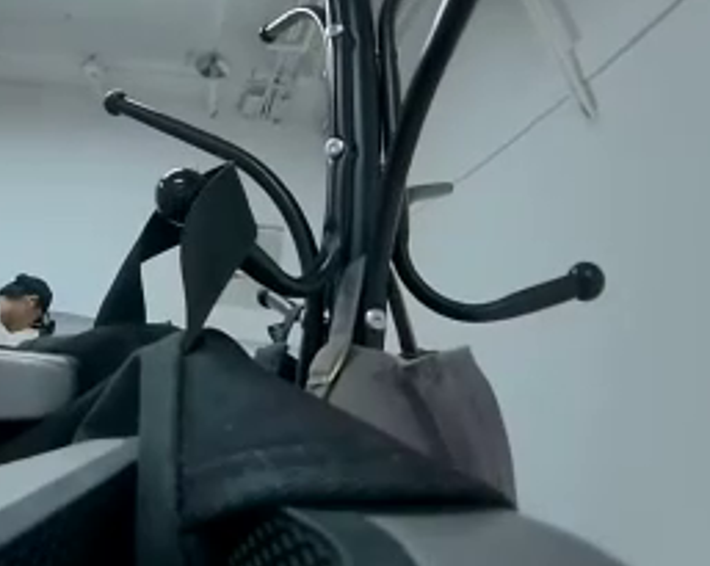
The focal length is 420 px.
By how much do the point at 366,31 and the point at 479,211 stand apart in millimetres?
1483

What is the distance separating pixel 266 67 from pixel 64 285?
1.88 metres

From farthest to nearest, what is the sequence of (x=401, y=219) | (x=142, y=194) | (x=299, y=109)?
(x=299, y=109), (x=142, y=194), (x=401, y=219)

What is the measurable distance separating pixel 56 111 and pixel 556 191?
9.358 feet

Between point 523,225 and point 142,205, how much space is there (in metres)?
2.06

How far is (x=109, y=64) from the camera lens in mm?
2150

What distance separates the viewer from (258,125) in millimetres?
2749

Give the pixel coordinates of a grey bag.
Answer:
(440, 410)

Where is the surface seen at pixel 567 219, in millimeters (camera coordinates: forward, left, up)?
(1276, -631, 171)

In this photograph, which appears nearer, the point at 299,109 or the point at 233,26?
the point at 233,26

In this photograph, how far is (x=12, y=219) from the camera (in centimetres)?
195.4

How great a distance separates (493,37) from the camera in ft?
5.09

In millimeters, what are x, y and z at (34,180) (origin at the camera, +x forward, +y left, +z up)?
(2045, 1976, 644)

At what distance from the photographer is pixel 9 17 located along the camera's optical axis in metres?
1.66

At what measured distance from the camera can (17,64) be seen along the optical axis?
197.1 cm

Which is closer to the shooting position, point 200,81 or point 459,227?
point 459,227

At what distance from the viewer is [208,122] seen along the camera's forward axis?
2608 mm

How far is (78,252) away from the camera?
2111 mm
